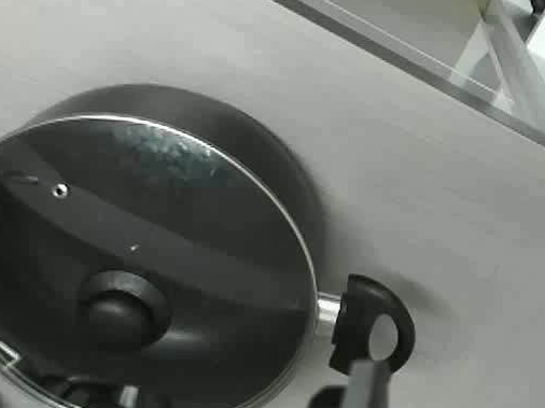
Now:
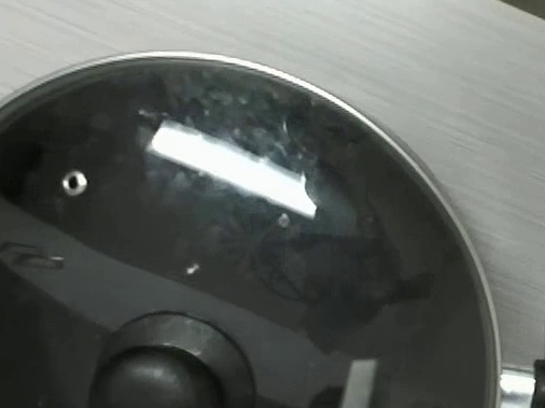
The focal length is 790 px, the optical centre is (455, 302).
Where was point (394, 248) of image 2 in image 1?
[256, 235]
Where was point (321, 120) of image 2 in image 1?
[213, 164]
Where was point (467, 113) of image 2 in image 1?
[320, 112]
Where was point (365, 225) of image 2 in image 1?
[239, 226]
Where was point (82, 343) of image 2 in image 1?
[65, 273]
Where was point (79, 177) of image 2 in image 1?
[62, 188]
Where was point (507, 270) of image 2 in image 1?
[344, 214]
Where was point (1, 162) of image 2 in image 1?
[10, 168]
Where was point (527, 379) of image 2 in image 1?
[336, 304]
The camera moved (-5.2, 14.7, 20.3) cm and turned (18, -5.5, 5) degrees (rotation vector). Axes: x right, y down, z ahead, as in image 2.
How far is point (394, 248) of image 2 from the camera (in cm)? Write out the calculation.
In image 1: (256, 235)
Lens distortion: small
With the camera's turn undone = (256, 235) rotated by (-18, 5.5, -5) degrees = (337, 500)
Disparity in y = 500 - 248 = 252 px
Pixels from centre = 500 - 302 = 198 px
Depth = (focal length × move down - pixels from centre × move ahead) / disparity = (790 × 14.7 - 198 × 20.3) / 252 = (11613 - 4019.4) / 252 = 7593.6 / 252 = 30.1 cm
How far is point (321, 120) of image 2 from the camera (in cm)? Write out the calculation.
In image 1: (213, 164)
Lens distortion: small
With the camera's turn undone = (213, 164) rotated by (-18, 5.5, -5) degrees = (295, 432)
Disparity in y = 432 - 120 = 312 px
Pixels from centre = 432 - 302 = 130 px
Depth = (focal length × move down - pixels from centre × move ahead) / disparity = (790 × 14.7 - 130 × 20.3) / 312 = (11613 - 2639) / 312 = 8974 / 312 = 28.8 cm
